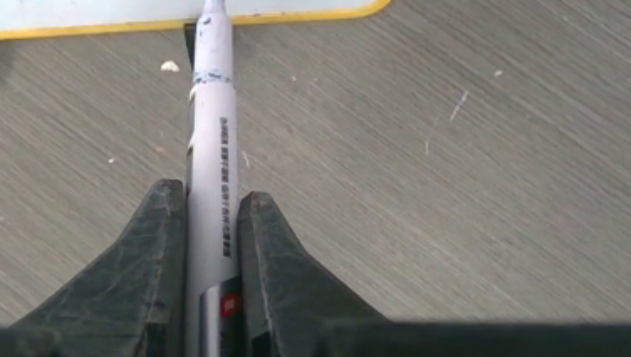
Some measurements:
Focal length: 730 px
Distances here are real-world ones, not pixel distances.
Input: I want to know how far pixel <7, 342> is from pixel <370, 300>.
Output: approx 0.372 meters
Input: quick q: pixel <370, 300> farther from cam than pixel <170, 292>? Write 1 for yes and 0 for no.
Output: 1
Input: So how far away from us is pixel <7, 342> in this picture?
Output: Roughly 0.037 meters from the viewpoint.
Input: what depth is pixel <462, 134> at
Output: Its depth is about 0.383 meters.
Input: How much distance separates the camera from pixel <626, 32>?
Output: I'd estimate 0.368 meters.
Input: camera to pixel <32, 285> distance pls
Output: 0.418 meters or so.
